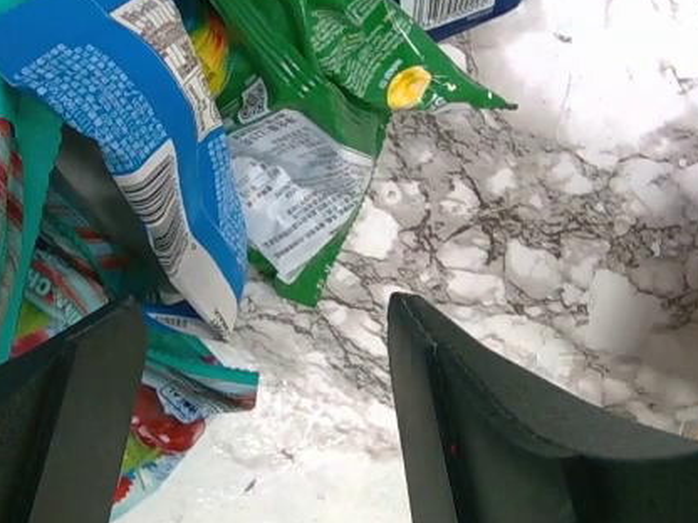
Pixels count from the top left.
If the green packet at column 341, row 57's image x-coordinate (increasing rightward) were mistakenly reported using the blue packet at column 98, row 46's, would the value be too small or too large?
Too small.
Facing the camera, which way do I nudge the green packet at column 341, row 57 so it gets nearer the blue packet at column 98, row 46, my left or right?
Right.
